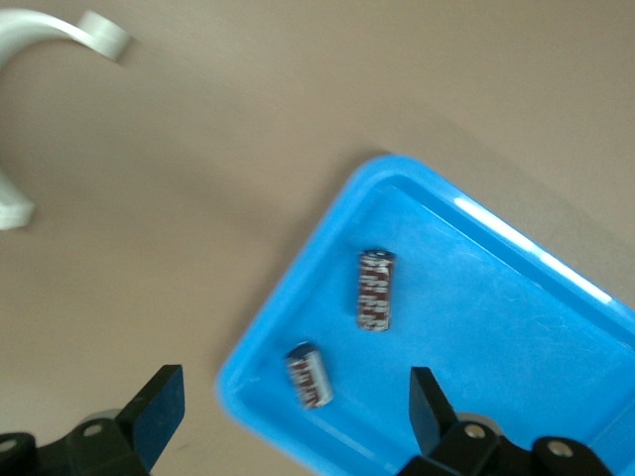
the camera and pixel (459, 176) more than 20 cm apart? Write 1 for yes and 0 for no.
1
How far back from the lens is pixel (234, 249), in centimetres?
Around 33.1 cm.
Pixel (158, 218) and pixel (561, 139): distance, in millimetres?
~332 mm
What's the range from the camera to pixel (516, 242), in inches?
It's roughly 11.0 in from the lens.
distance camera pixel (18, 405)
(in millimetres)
Around 380 mm.
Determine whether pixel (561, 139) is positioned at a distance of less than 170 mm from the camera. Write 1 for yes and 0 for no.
0
